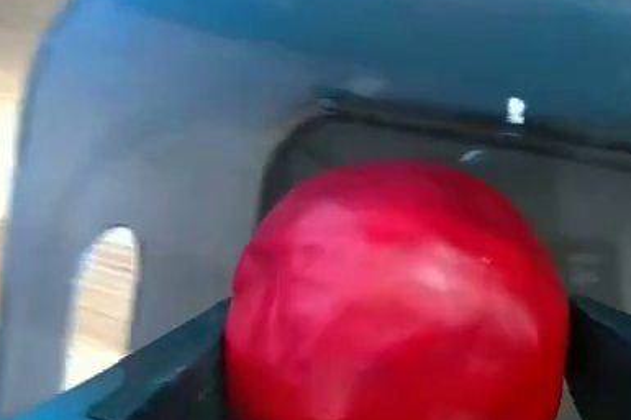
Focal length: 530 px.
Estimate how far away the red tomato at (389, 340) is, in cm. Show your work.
Physical span: about 5.4 cm
Opposite edges: (226, 340), (566, 340)
Span in the image = 566 - 226 = 340 px
Distance = focal length * physical span / span in the image = 530 * 5.4 / 340 = 8.4 cm
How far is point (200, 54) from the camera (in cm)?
14.6
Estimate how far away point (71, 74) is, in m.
0.15
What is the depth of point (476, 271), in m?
0.08
